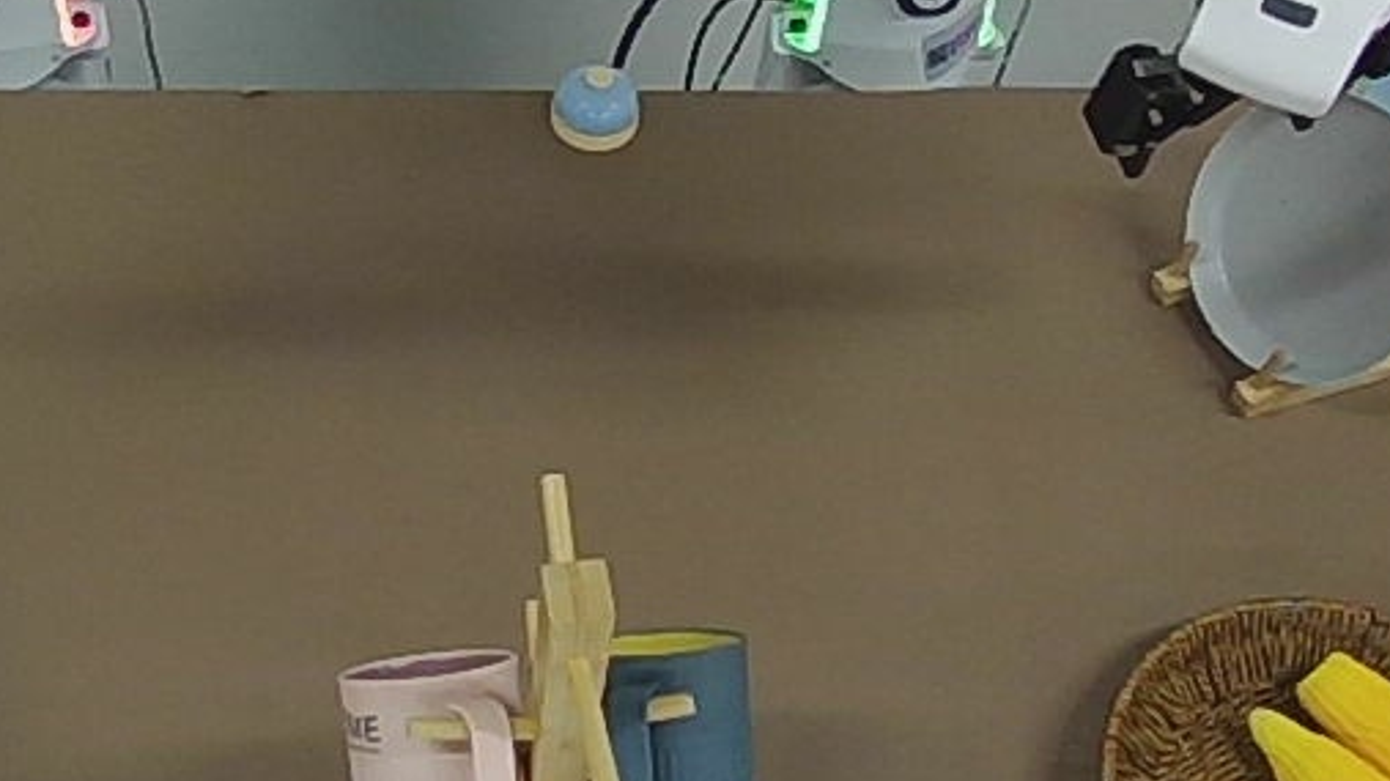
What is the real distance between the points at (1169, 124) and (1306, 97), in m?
0.142
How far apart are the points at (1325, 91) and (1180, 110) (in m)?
0.141
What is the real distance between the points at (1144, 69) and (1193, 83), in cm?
2.6
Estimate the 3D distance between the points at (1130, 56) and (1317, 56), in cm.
12.1
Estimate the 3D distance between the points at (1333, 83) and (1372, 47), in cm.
16.7
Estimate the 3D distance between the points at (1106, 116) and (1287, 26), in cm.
15.5
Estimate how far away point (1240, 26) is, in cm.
70.6
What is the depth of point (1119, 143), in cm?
84.7
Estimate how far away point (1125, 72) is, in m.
0.815
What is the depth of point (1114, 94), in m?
0.830
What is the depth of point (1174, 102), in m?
0.839
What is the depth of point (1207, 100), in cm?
82.4
